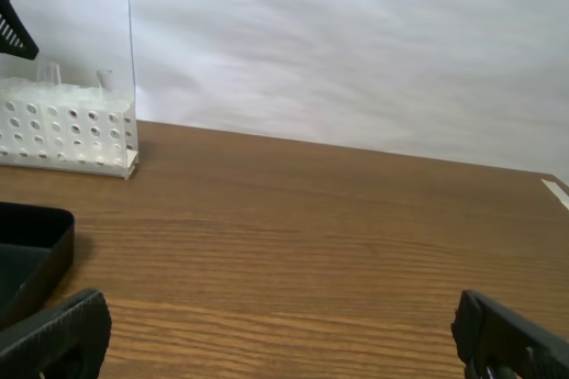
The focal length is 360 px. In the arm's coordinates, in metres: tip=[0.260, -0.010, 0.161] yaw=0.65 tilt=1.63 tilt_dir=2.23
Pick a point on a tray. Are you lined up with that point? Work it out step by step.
Tray: pixel (7, 258)
Spot straight below the gripper: below the picture
Error right in the picture ≈ -0.232 m
Error up in the picture ≈ 0.156 m
Picture right, in the arm's axes = (cos(yaw), sin(yaw)) = (cos(0.65), sin(0.65)) = (0.796, 0.605)
Picture up, in the arm's axes = (-sin(yaw), cos(yaw)) = (-0.605, 0.796)
Move = error right * picture right + error up * picture up = -0.232 * (0.796, 0.605) + 0.156 * (-0.605, 0.796) = (-0.279, -0.016) m
Target = tip + move = (0.260, -0.010) + (-0.279, -0.016) = (-0.019, -0.026) m
Distance to move = sqrt((-0.279)^2 + (-0.016)^2) = 0.279 m
Lined up (within 0.02 m)? 0.279 >= 0.02, so no
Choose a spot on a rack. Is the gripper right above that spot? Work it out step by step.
Rack: pixel (49, 130)
Spot straight below the gripper: below the picture
Error right in the picture ≈ -0.280 m
Error up in the picture ≈ 0.309 m
Picture right, in the arm's axes = (cos(yaw), sin(yaw)) = (cos(0.65), sin(0.65)) = (0.796, 0.605)
Picture up, in the arm's axes = (-sin(yaw), cos(yaw)) = (-0.605, 0.796)
Move = error right * picture right + error up * picture up = -0.280 * (0.796, 0.605) + 0.309 * (-0.605, 0.796) = (-0.410, 0.077) m
Target = tip + move = (0.260, -0.010) + (-0.410, 0.077) = (-0.150, 0.067) m
Distance to move = sqrt((-0.410)^2 + 0.077^2) = 0.417 m
Lined up (within 0.02 m)? 0.417 >= 0.02, so no
